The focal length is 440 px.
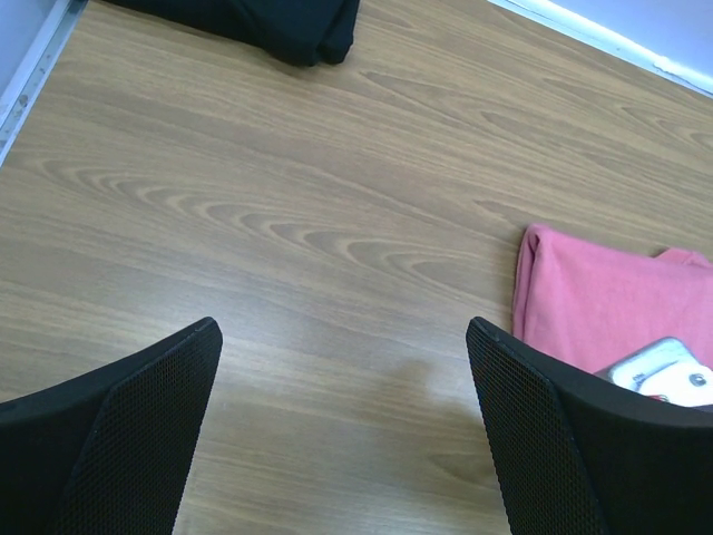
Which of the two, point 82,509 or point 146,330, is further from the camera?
point 146,330

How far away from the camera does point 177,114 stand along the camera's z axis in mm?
347

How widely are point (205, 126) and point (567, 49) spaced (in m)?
0.391

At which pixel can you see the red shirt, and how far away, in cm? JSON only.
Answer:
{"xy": [602, 308], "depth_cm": 37.2}

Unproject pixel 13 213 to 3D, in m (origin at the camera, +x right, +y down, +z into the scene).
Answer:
(-0.241, -0.041, 0.301)

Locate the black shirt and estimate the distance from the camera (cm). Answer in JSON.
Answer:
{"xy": [256, 20], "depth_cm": 34.1}

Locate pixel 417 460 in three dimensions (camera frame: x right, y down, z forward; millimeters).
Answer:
(43, 142, 327)

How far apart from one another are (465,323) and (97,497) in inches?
12.35

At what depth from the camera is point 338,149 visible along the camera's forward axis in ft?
1.224

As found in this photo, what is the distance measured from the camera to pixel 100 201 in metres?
0.317

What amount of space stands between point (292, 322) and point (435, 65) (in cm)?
28.4

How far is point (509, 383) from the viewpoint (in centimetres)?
10.8

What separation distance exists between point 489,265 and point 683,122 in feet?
1.045

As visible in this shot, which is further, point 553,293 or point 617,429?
point 553,293

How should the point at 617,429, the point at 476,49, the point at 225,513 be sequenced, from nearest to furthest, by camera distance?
the point at 617,429
the point at 225,513
the point at 476,49

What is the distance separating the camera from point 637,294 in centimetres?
38.0

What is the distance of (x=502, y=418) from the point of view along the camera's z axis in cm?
11.3

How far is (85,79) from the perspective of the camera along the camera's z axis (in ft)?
1.101

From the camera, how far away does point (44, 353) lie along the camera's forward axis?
285mm
